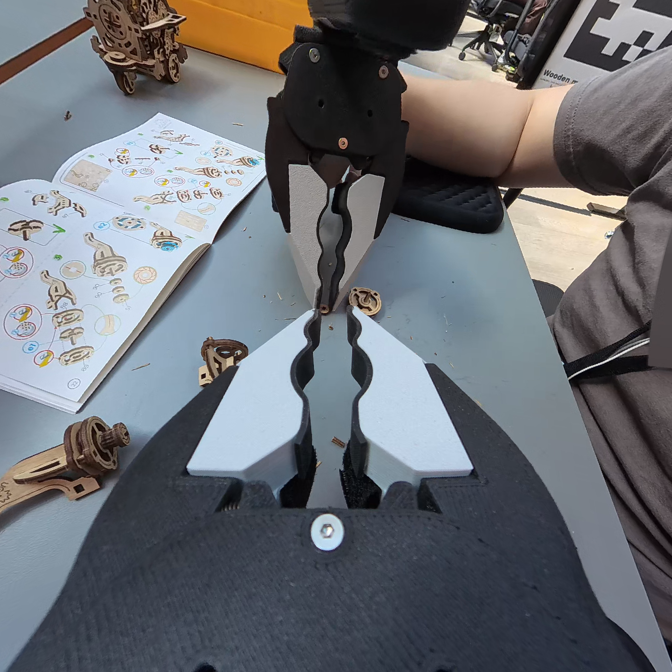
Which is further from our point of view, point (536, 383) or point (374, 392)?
point (536, 383)

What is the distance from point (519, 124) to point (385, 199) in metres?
0.24

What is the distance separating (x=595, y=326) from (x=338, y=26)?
1.060 ft

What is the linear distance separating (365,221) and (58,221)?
0.729ft

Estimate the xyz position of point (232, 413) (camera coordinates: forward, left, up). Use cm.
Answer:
(7.8, 2.9, -2.1)

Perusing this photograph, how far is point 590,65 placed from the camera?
0.54 meters

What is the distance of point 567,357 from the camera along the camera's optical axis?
298 millimetres

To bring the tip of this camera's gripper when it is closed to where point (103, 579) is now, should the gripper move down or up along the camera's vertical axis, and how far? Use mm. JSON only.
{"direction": "down", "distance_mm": 56}

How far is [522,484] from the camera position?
0.199 ft

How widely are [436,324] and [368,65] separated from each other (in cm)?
18.6

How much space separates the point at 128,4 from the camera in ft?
0.92

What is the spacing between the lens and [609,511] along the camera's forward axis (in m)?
0.20

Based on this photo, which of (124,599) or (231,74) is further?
(231,74)

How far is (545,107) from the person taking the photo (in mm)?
294

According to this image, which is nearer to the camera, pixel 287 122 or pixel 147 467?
pixel 147 467

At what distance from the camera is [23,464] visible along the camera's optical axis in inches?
5.24

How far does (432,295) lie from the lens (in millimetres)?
271

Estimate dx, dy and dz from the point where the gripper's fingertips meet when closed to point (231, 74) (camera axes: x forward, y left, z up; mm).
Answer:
(242, 146, 352)

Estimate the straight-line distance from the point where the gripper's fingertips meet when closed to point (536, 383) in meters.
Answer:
0.21

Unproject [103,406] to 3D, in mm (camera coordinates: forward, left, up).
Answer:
(168, 139, -42)

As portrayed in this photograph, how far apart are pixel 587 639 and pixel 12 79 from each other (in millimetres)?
542

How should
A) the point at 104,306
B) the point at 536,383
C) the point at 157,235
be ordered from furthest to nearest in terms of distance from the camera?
1. the point at 536,383
2. the point at 157,235
3. the point at 104,306

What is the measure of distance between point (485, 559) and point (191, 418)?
72 millimetres

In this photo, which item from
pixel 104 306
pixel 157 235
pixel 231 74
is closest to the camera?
pixel 104 306

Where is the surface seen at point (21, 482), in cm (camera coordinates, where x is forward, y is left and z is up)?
(12.8, 14.3, -6.7)

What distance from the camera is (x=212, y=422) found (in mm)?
75

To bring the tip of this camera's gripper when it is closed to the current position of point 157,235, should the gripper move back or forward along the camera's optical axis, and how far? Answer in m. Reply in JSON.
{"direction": "forward", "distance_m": 0.069}
